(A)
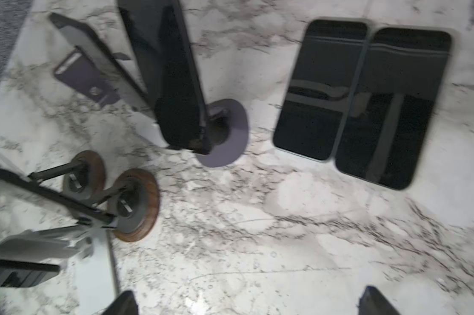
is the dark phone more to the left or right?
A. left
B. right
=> A.
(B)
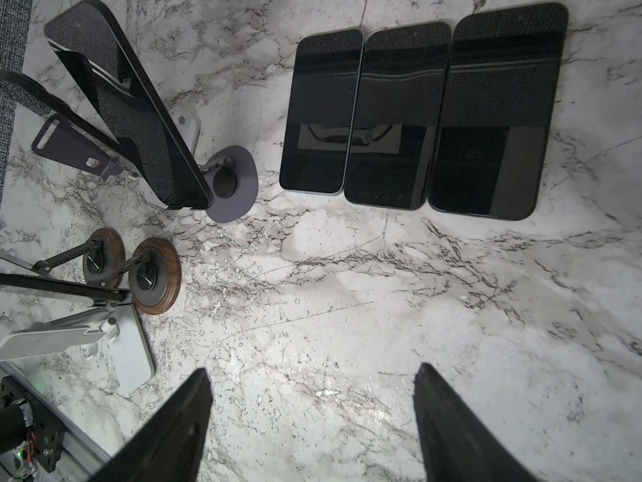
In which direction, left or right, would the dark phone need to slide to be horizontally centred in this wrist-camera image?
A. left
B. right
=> A.
